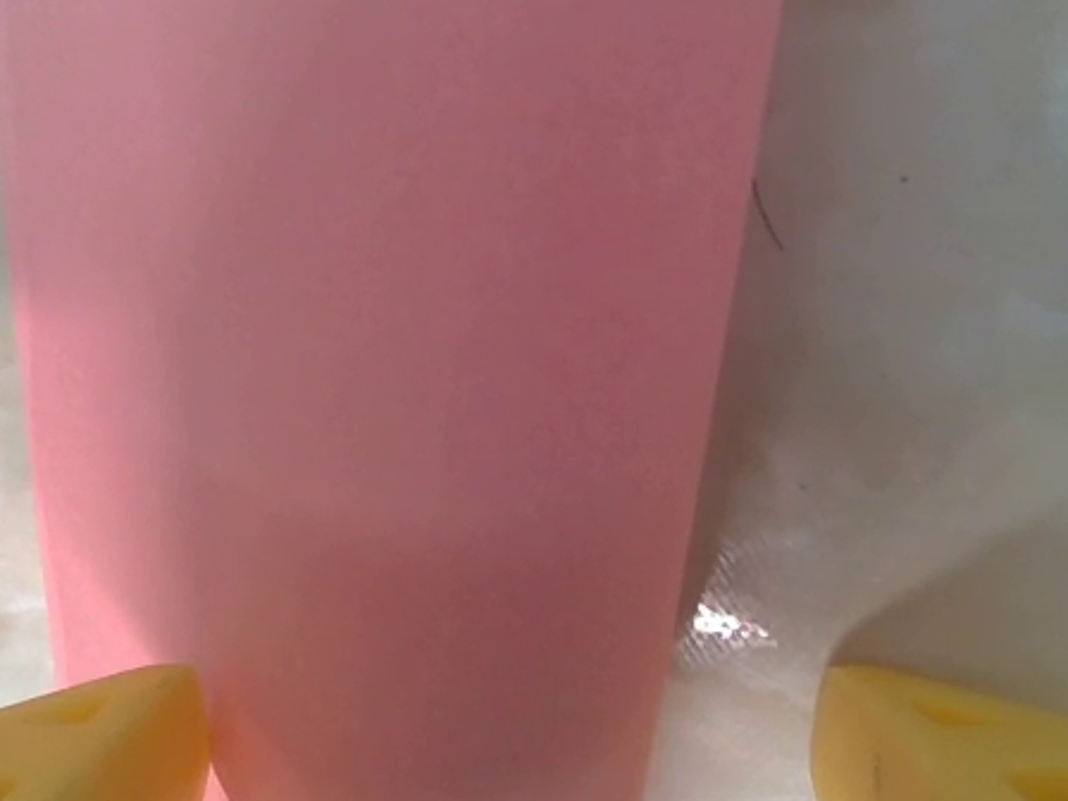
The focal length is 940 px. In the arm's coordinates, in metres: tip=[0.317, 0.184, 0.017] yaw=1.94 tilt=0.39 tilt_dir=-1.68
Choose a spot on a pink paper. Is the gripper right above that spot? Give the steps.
Pink paper: at (380, 65)
Where the gripper would land: (541, 659)
Offset right in the picture ≈ -0.016 m
Offset up in the picture ≈ 0.061 m
Picture right, in the arm's axes = (cos(yaw), sin(yaw)) = (cos(1.94), sin(1.94)) = (-0.361, 0.933)
Picture up, in the arm's axes = (-sin(yaw), cos(yaw)) = (-0.933, -0.361)
Move = offset right × picture right + offset up × picture up = -0.016 × (-0.361, 0.933) + 0.061 × (-0.933, -0.361) = (-0.051, -0.037) m
Target = tip + move = (0.317, 0.184) + (-0.051, -0.037) = (0.266, 0.147) m
Distance to move = √((-0.051)² + (-0.037)²) = 0.063 m
Lined up (within 0.02 m)? 0.063 ≥ 0.02, so no
